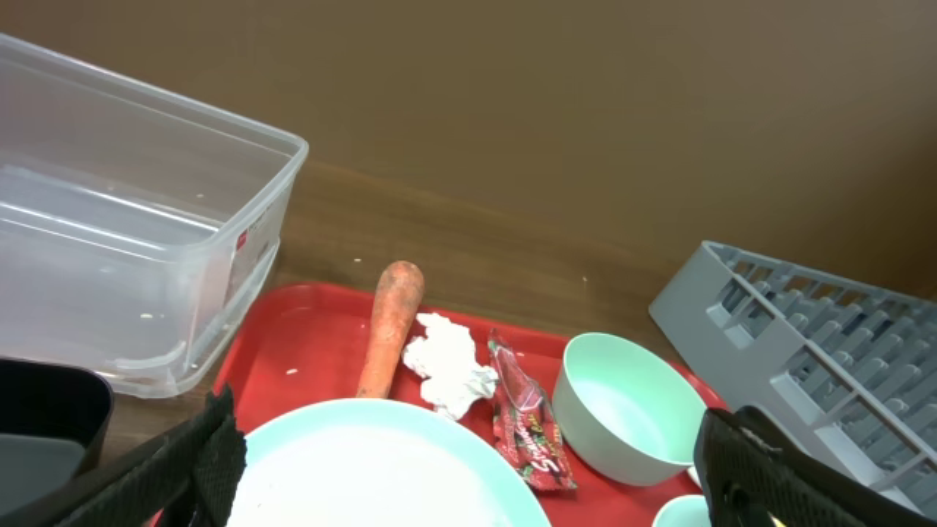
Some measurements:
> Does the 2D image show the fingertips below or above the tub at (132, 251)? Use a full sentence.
The fingertips appear below the tub at (132, 251) in the 2D image.
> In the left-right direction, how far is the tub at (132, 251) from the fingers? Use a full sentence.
Compared with the fingertips, the tub at (132, 251) sits off to the side by 14.5 centimeters to the left.
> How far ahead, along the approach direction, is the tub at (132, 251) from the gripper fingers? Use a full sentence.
The forward distance from the fingertips along the gripper's axis to the tub at (132, 251) is 11.5 centimeters.
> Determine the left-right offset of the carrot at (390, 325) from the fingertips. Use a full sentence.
The lateral move that lines the hand up with the carrot at (390, 325) is 5.4 centimeters to the left.
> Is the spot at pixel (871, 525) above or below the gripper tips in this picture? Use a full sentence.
In the picture, the spot at pixel (871, 525) is below the gripper tips.
